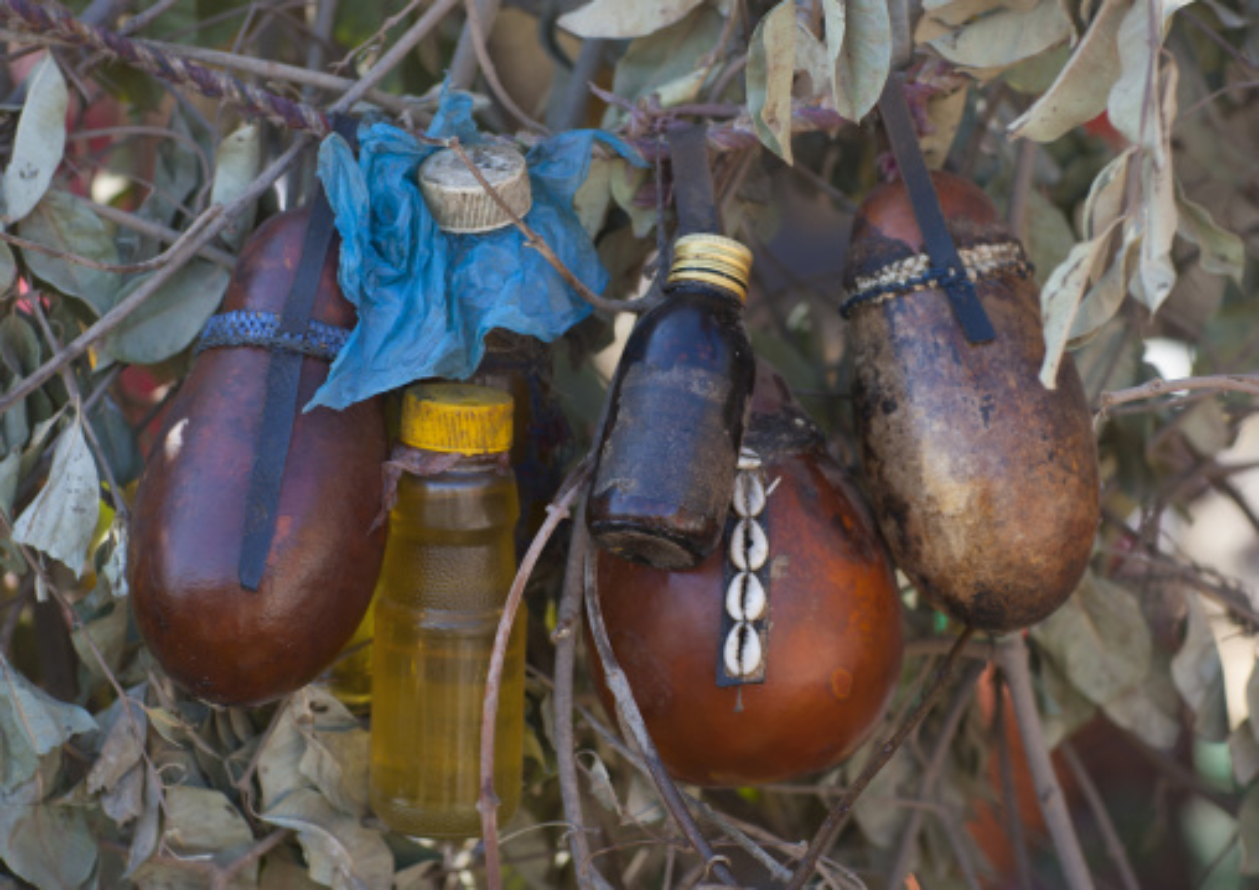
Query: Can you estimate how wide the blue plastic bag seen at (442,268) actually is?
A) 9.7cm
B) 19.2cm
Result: A)
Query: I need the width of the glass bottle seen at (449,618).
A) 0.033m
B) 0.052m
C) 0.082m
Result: B)
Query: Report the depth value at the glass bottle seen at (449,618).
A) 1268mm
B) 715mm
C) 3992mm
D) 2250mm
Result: B)
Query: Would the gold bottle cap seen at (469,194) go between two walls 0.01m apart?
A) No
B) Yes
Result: A)
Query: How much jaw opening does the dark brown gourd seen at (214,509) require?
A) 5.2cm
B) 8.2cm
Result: B)
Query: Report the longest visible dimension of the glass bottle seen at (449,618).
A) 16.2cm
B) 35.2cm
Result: A)
